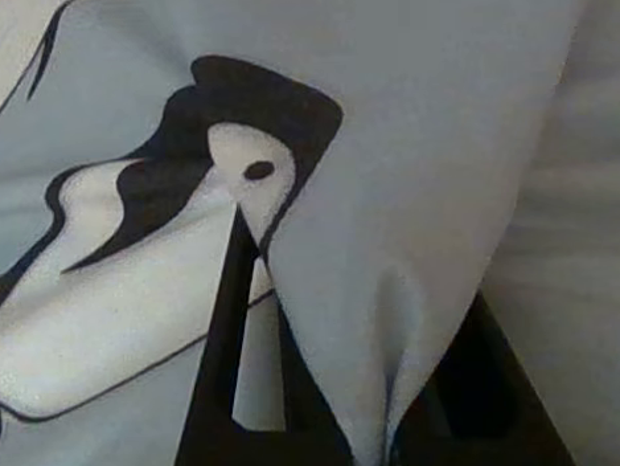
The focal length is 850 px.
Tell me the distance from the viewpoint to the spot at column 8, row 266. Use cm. 17.2 centimeters.
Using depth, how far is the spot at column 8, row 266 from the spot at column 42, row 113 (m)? 0.038 meters.
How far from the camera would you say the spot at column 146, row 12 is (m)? 0.182 meters.
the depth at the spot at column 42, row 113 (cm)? 19.0 centimeters.
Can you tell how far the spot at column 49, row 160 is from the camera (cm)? 18.1 centimeters.
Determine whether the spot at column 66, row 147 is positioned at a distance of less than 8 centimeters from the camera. No.
